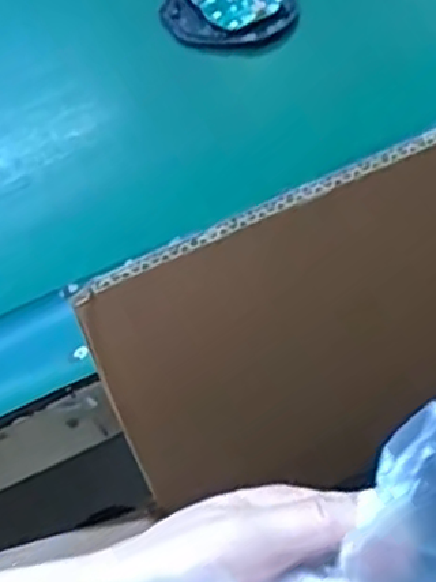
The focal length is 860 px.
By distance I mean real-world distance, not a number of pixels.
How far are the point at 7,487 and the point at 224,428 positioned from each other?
11.9cm

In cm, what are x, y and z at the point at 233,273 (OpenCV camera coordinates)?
(0.7, -0.8, 40.2)

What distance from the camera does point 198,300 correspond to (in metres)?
0.40

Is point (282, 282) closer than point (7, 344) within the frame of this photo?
No

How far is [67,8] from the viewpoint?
2.223ft

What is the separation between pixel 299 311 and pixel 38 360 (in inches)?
5.47

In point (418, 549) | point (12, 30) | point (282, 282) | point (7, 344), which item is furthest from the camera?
point (12, 30)

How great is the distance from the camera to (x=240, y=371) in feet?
1.43

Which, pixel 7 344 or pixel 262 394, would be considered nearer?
pixel 7 344

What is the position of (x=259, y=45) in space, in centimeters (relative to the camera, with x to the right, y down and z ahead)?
(2.2, -13.5, 47.6)

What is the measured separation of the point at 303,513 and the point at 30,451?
15.1 centimetres

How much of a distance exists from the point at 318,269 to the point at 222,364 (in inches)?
2.61

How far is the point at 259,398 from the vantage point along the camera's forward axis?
45.3 cm

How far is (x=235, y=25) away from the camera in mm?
474

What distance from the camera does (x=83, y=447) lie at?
39.5cm

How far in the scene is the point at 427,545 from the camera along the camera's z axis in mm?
272

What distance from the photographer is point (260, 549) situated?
0.885 ft

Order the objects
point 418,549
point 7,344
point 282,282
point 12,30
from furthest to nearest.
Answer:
point 12,30 → point 282,282 → point 7,344 → point 418,549

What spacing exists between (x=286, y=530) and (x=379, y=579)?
3.1 cm

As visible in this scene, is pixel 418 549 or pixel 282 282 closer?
pixel 418 549

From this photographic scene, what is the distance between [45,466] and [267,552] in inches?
6.17

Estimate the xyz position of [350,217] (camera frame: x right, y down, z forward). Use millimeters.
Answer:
(62, -34, 411)

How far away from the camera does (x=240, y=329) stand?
0.42 meters
